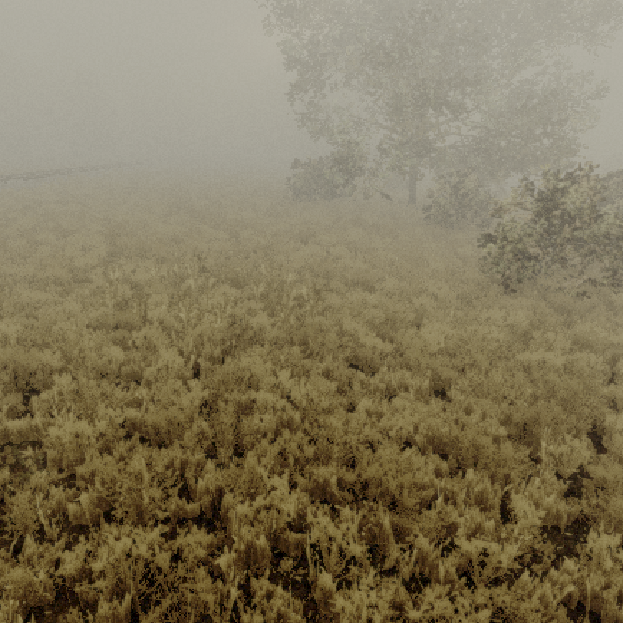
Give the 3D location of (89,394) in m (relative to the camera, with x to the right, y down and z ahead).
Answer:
(-2.88, 1.06, 5.76)

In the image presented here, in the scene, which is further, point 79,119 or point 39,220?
point 79,119

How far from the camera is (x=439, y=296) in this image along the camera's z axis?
10663mm

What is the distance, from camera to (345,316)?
891cm

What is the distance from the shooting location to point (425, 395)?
7242 mm

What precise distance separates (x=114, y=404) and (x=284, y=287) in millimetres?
5387

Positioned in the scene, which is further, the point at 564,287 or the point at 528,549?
the point at 564,287

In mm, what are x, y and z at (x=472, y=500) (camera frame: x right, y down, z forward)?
(1596, 1883, 5171)

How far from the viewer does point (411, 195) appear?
2551cm

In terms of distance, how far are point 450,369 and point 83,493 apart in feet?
18.2

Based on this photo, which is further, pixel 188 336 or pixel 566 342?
pixel 566 342

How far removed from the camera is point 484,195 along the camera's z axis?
1919 centimetres

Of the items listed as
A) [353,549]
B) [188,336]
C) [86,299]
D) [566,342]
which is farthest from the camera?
[86,299]

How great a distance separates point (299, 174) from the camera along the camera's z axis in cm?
2493

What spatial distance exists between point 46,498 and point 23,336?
3.75 metres

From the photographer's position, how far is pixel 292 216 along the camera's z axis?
21396 mm

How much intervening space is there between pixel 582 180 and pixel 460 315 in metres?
5.26

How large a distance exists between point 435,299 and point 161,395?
7.55 meters

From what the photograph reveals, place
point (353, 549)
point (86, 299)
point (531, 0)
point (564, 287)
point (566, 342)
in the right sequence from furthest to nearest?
1. point (531, 0)
2. point (564, 287)
3. point (86, 299)
4. point (566, 342)
5. point (353, 549)
